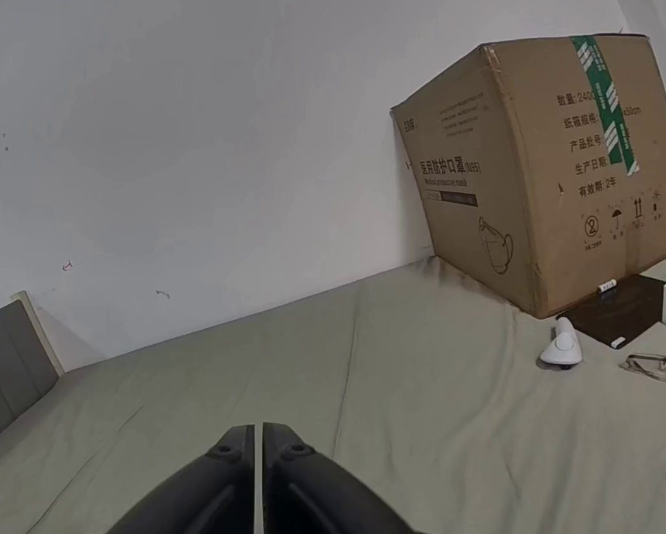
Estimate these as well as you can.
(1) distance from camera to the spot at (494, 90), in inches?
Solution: roughly 21.2 in
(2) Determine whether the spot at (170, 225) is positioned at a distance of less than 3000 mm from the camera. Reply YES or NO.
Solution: YES
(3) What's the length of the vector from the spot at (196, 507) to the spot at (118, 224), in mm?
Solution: roughly 1233 mm
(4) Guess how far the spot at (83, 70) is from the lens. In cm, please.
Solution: roughly 92.1 cm
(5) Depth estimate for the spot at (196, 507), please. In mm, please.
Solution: roughly 61 mm
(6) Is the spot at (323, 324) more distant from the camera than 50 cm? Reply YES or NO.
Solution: YES
